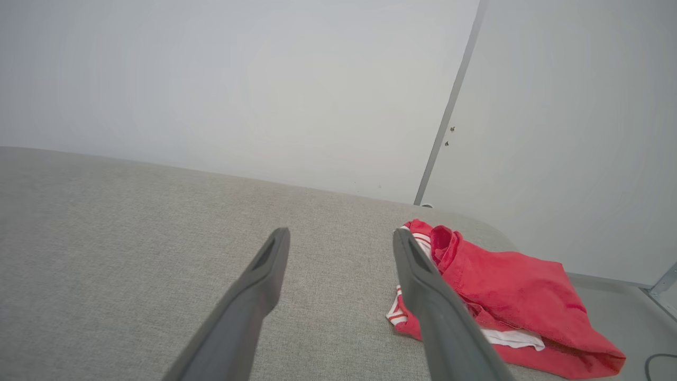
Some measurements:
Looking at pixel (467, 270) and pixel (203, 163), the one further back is pixel (203, 163).
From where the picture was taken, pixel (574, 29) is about 53.2 centimeters away.
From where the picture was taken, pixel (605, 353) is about 23.5 centimeters away.
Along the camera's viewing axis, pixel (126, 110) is 61.0 centimeters out.
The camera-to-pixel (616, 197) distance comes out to 69.0 centimeters.
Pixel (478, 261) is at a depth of 29.5 centimeters.
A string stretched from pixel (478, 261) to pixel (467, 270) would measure 3.4 centimeters.
